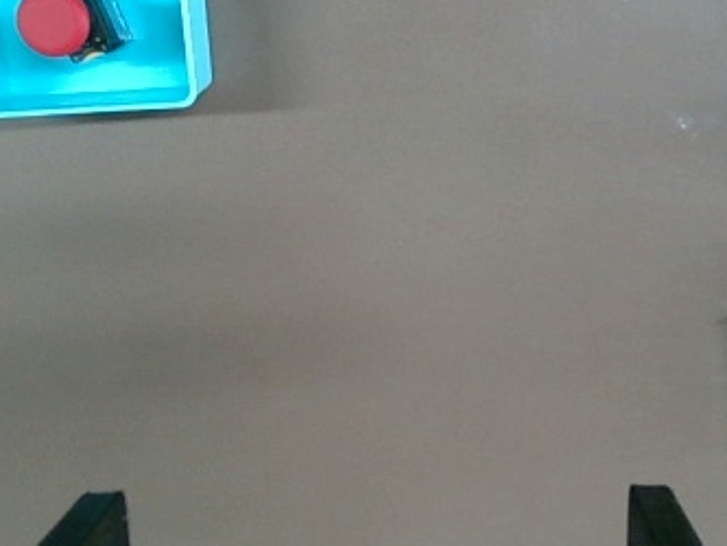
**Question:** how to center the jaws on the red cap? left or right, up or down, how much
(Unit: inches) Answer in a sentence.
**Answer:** The planar move that aligns the end effector with the red cap is 7.8 inches left and 5.1 inches up.

